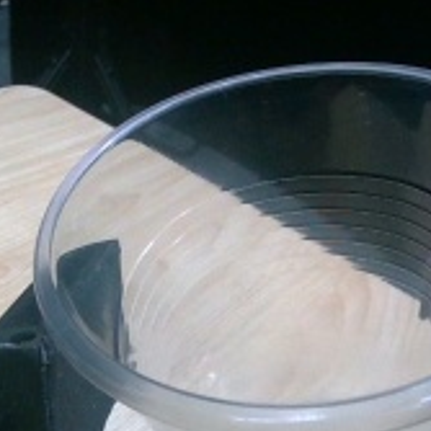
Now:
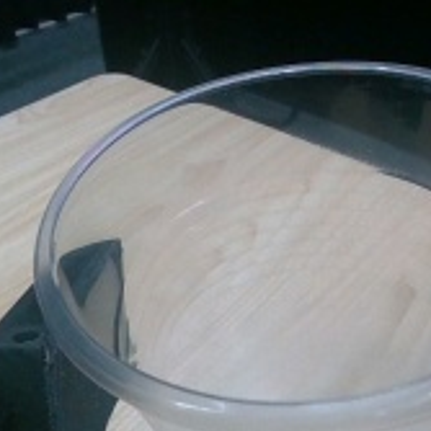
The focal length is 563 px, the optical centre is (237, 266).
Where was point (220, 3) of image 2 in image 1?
[139, 29]
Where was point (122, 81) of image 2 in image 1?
[41, 96]
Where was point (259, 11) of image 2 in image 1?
[177, 44]
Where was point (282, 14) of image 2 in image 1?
[199, 52]
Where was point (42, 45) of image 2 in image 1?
out of view
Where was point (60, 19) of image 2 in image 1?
out of view
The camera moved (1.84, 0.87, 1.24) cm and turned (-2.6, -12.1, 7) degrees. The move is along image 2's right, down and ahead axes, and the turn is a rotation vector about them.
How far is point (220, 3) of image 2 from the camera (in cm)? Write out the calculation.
In image 1: (139, 29)
Lens distortion: small
Without the rotation = (139, 29) rotated by (2.6, 12.1, -7) degrees = (228, 10)
Parallax in x = 228 - 220 = 8 px, too small to triangulate
Depth by eye ≈ 126.7 cm
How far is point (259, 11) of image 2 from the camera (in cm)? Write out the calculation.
In image 1: (177, 44)
Lens distortion: small
Without the rotation = (177, 44) rotated by (2.6, 12.1, -7) degrees = (267, 17)
Parallax in x = 267 - 259 = 8 px, too small to triangulate
Depth by eye ≈ 119.0 cm
